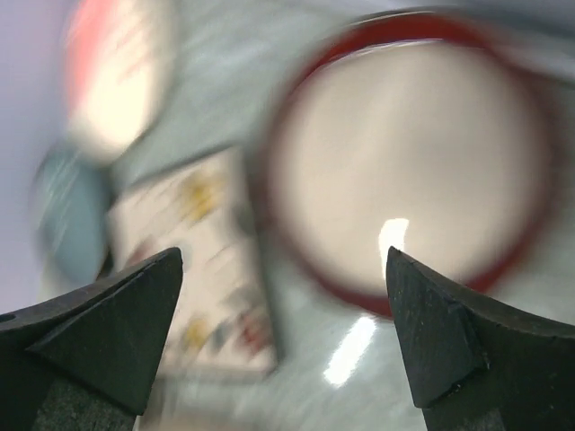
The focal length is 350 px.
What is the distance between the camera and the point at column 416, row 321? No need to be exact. ~0.11 m.
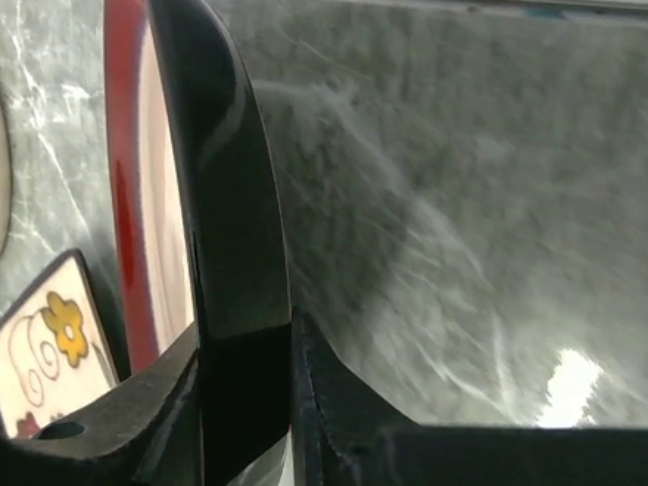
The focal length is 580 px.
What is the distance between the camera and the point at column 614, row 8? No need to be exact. ~0.15 m.
